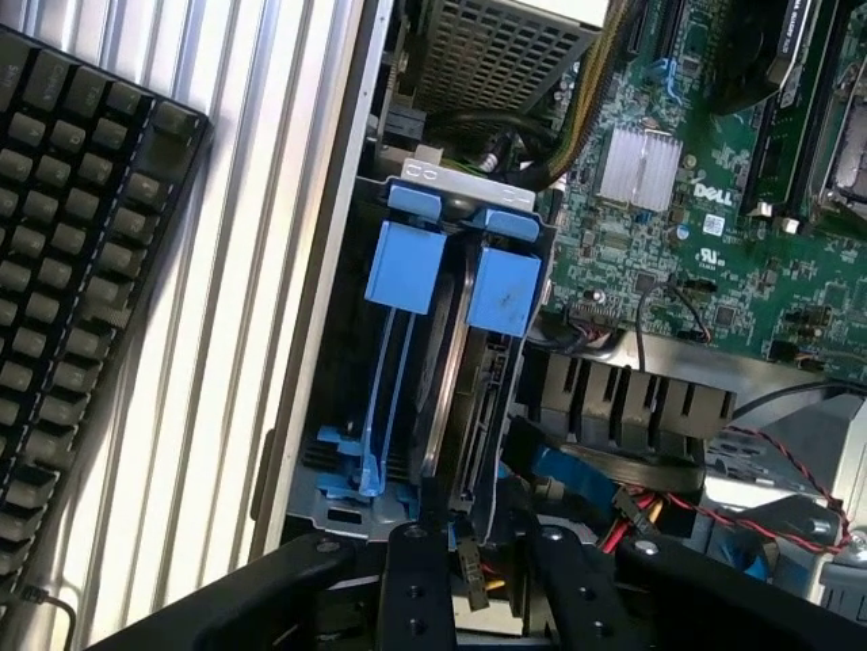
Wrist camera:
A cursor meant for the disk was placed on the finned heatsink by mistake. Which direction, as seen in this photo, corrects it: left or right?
left
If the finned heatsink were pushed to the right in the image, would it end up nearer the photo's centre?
no
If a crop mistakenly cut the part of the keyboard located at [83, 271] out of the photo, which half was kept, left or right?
right
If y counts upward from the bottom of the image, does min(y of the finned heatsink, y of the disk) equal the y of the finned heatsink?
no
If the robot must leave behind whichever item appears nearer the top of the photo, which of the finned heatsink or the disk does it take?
the disk
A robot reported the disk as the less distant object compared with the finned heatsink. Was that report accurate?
yes
